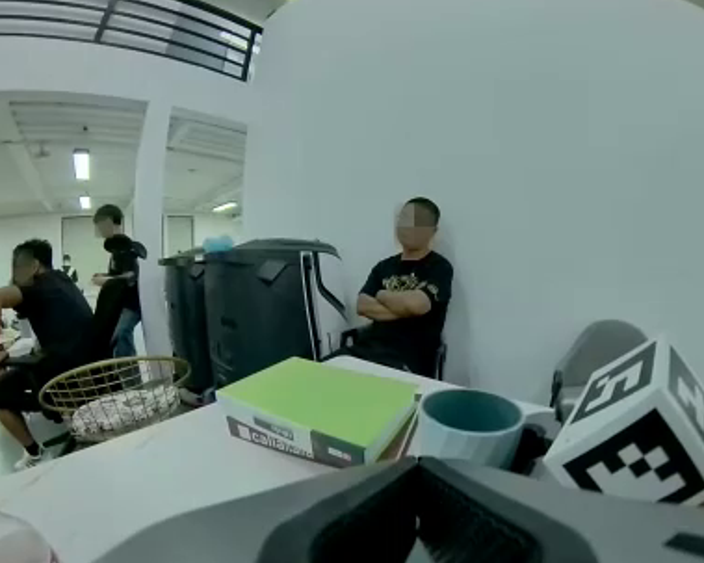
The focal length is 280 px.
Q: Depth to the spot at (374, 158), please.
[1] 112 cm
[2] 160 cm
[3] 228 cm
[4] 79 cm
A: [2]
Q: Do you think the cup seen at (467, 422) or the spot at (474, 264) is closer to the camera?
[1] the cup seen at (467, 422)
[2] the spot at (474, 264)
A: [1]
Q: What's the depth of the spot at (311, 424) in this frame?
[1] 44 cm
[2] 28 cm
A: [2]
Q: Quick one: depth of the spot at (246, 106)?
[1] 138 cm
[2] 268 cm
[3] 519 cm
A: [2]
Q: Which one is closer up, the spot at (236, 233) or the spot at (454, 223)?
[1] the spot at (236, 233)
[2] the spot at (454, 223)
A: [2]
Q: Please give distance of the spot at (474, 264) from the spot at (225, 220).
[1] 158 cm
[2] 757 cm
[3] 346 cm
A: [2]
